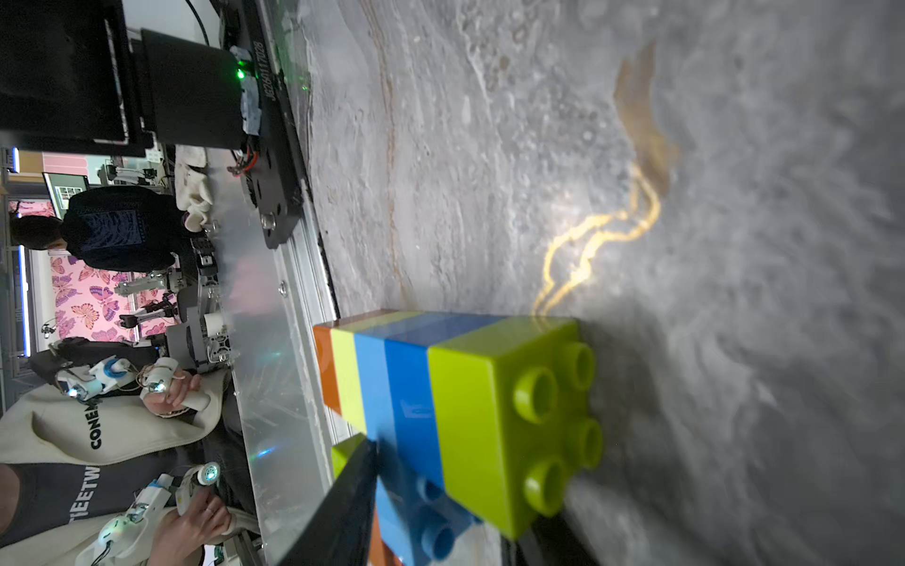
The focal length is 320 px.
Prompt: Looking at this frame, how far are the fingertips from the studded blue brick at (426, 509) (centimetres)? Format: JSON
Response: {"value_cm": 1.6}

